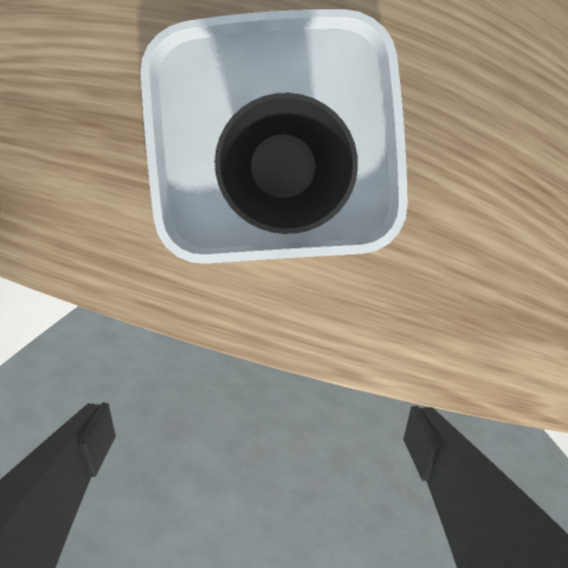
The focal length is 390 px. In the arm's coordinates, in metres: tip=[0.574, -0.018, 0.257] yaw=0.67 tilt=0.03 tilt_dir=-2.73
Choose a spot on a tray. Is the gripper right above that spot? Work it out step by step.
Tray: at (245, 69)
Spot straight below the gripper: (270, 254)
Gap right in the image ≈ -0.019 m
Gap up in the image ≈ 0.147 m
Image right, in the arm's axes = (cos(yaw), sin(yaw)) = (cos(0.67), sin(0.67)) = (0.784, 0.621)
Image up, in the arm's axes = (-sin(yaw), cos(yaw)) = (-0.621, 0.784)
Move = gap right × image right + gap up × image up = -0.019 × (0.784, 0.621) + 0.147 × (-0.621, 0.784) = (-0.106, 0.103) m
Target = tip + move = (0.574, -0.018) + (-0.106, 0.103) = (0.468, 0.085) m
Length of the move = √((-0.106)² + 0.103²) = 0.148 m
Lined up (within 0.02 m)? 0.148 ≥ 0.02, so no
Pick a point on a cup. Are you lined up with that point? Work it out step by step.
Cup: at (285, 163)
Spot straight below the gripper: (270, 254)
Gap right in the image ≈ 0.011 m
Gap up in the image ≈ 0.072 m
Image right, in the arm's axes = (cos(yaw), sin(yaw)) = (cos(0.67), sin(0.67)) = (0.784, 0.621)
Image up, in the arm's axes = (-sin(yaw), cos(yaw)) = (-0.621, 0.784)
Move = gap right × image right + gap up × image up = 0.011 × (0.784, 0.621) + 0.072 × (-0.621, 0.784) = (-0.036, 0.063) m
Target = tip + move = (0.574, -0.018) + (-0.036, 0.063) = (0.538, 0.045) m
Length of the move = √((-0.036)² + 0.063²) = 0.073 m
Lined up (within 0.02 m)? 0.073 ≥ 0.02, so no
